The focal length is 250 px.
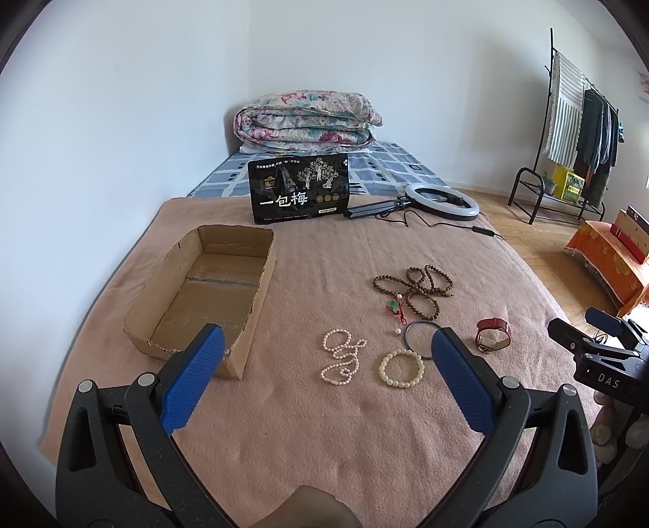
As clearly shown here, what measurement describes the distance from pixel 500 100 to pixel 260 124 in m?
1.837

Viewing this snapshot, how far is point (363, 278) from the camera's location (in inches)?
17.04

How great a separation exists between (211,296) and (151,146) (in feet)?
1.601

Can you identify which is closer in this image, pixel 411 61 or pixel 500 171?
pixel 411 61

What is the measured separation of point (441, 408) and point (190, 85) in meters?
1.081

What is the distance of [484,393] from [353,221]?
55.3cm

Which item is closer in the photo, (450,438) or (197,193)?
(450,438)

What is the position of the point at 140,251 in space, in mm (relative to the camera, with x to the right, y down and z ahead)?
(-418, -11, 456)

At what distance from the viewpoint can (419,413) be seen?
0.785 feet

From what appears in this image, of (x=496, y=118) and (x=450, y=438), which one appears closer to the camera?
(x=450, y=438)

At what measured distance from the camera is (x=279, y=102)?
39.86 inches

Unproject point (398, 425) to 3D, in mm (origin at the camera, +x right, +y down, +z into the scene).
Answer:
(83, 192, 228)

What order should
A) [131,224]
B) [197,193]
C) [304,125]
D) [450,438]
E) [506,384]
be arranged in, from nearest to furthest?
[506,384]
[450,438]
[131,224]
[197,193]
[304,125]

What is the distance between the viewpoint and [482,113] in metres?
1.430

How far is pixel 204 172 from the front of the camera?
0.888 m

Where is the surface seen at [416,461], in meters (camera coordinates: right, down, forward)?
(0.100, 0.223, 0.191)

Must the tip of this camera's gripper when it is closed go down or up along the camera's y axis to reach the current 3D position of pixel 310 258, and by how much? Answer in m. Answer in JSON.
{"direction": "up", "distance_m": 0.031}

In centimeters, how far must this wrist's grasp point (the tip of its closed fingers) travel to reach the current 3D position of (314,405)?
18.3

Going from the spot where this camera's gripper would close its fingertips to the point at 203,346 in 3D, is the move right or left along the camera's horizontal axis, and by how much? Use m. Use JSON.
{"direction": "left", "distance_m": 0.049}

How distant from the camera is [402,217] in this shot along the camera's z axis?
0.626 meters

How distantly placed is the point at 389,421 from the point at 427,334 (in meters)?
0.146

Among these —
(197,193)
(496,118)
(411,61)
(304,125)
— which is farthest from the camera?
(496,118)

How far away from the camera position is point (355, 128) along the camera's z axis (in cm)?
113.1

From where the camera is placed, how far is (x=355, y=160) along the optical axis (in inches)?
43.16

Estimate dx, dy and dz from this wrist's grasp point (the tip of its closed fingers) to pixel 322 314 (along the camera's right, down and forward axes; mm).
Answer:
(-4, 52, 232)

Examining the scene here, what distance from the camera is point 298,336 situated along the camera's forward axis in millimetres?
330

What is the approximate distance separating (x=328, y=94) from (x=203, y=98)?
23.30 inches
